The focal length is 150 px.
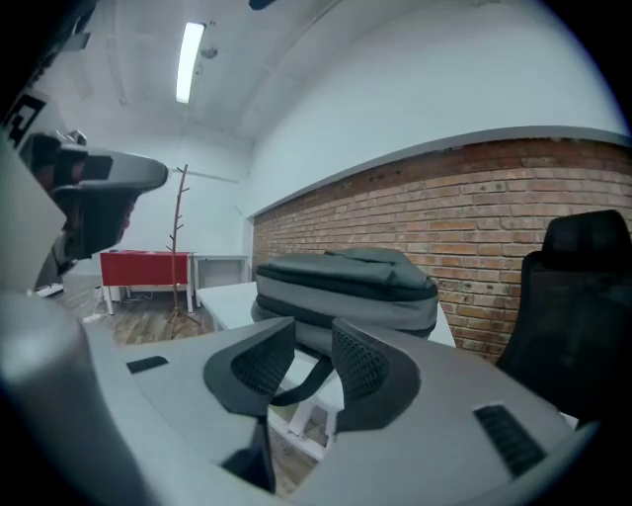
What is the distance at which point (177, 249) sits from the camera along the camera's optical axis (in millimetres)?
1990

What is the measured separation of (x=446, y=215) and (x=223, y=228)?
300.5cm

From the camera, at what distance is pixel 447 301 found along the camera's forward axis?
57.9 centimetres

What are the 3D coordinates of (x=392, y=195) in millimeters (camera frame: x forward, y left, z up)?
(836, -494, 331)

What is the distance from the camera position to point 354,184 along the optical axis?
1054 mm

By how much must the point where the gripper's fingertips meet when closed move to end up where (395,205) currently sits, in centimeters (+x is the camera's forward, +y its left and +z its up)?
(71.5, -50.8, 31.7)

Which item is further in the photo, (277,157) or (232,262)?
(232,262)

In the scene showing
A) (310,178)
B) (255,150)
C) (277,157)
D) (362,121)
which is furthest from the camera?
(255,150)

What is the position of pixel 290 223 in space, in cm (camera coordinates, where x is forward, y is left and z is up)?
(170.6, 25.5, 28.6)

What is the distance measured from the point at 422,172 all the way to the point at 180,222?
3136 mm

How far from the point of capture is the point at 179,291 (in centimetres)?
202.1

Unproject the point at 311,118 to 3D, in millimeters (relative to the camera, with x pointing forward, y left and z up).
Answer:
(1246, 13, 1334)

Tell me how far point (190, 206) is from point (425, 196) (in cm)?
309.2

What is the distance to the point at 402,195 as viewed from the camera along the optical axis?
2.581ft

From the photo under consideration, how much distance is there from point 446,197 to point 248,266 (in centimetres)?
277.3

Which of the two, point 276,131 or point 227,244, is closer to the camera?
point 276,131

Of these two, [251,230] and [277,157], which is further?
[251,230]

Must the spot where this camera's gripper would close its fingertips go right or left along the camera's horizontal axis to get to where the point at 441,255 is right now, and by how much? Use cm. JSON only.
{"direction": "right", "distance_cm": 66.3}

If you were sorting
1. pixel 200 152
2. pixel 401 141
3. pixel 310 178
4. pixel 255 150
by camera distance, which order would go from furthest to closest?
1. pixel 255 150
2. pixel 200 152
3. pixel 310 178
4. pixel 401 141

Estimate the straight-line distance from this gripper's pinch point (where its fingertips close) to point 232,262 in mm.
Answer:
2884

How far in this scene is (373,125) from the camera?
2.497ft

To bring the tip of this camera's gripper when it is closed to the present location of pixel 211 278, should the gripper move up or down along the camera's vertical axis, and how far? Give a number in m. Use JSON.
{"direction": "down", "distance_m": 0.473}

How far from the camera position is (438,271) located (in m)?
0.630

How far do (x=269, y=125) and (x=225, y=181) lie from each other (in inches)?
50.91

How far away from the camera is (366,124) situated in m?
0.796

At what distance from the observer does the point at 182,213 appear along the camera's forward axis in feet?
6.610

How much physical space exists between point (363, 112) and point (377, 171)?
0.453 m
